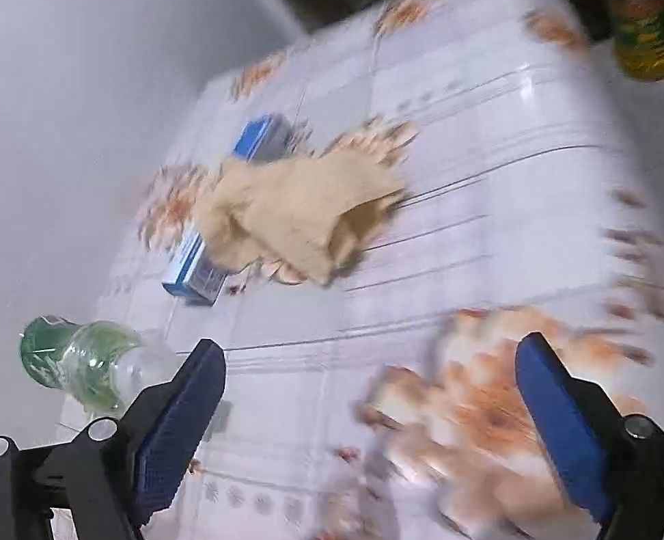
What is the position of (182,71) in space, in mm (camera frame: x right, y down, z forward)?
(-299, -376, 714)

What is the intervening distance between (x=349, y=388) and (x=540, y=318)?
0.111 m

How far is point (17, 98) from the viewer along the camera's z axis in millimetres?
430

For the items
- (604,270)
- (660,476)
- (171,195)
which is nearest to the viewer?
(660,476)

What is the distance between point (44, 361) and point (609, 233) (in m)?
0.408

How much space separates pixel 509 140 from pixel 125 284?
1.462ft

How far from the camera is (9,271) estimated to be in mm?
416

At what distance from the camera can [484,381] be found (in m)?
0.186

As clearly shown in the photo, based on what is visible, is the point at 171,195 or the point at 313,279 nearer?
the point at 313,279

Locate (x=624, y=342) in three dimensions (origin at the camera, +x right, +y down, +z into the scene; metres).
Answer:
(0.128, 0.036, 0.152)

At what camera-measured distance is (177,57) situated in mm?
705

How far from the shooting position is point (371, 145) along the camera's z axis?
34.0 cm

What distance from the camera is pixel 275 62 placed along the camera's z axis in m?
0.621

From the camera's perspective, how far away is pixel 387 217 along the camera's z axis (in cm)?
28.4

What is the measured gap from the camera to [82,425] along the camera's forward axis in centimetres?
38.0

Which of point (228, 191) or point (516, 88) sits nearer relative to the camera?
point (516, 88)

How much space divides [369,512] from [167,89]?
2.423 feet

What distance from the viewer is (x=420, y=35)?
1.312 feet

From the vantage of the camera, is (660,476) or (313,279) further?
(313,279)

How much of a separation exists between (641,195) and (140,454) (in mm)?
262

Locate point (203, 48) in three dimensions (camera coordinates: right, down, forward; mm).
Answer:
(-280, -455, 766)

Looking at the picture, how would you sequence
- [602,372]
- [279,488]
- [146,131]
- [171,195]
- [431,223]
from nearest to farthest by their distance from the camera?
[602,372] → [279,488] → [431,223] → [171,195] → [146,131]

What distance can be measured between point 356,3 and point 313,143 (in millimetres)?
1255
